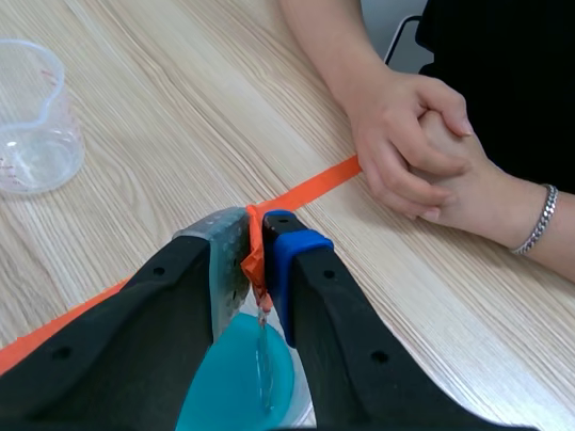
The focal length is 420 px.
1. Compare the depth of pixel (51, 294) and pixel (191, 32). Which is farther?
pixel (191, 32)
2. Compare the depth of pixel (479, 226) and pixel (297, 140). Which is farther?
pixel (297, 140)
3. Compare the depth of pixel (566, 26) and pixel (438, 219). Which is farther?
pixel (566, 26)
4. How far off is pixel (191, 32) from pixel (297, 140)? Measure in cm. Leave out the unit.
19.5
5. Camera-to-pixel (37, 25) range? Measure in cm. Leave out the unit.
45.3
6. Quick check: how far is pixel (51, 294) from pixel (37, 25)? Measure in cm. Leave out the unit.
32.2
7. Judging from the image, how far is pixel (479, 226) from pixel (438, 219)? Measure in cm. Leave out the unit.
3.3
